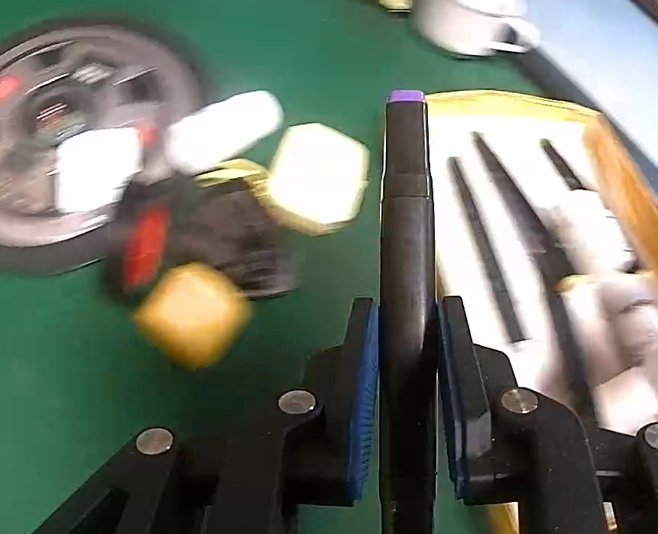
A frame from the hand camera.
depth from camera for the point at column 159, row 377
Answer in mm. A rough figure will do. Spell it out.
Two hundred twenty-one millimetres
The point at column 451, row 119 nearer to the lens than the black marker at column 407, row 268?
No
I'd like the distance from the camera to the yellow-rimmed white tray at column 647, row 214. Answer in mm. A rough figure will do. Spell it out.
Three hundred one millimetres
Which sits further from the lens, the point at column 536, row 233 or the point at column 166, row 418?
The point at column 536, row 233
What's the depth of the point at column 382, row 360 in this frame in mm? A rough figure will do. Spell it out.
One hundred eleven millimetres
